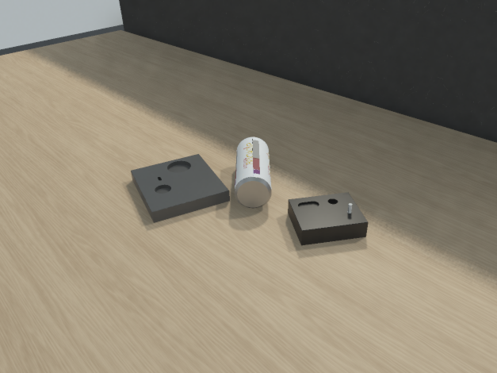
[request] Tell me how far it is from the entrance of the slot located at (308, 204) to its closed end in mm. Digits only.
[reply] 3
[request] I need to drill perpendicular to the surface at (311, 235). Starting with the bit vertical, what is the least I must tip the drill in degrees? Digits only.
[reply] 90
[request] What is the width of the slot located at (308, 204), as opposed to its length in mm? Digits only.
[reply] 15
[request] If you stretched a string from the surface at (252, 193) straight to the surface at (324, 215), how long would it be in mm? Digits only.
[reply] 107
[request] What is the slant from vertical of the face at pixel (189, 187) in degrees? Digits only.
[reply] 90
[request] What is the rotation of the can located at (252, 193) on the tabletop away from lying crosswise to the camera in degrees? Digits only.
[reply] 90
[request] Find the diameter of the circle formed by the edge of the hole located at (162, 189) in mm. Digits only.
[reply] 25
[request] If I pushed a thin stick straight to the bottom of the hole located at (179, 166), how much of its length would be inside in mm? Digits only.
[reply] 7
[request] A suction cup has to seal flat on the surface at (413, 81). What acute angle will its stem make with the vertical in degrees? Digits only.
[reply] 90
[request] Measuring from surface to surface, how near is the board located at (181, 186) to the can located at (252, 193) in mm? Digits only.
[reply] 9
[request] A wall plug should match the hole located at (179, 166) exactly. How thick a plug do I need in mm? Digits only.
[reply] 38
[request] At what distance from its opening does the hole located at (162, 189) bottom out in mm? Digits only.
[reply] 6
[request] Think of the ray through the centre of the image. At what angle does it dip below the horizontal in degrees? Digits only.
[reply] 32
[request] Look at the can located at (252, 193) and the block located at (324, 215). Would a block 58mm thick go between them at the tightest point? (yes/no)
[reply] No.
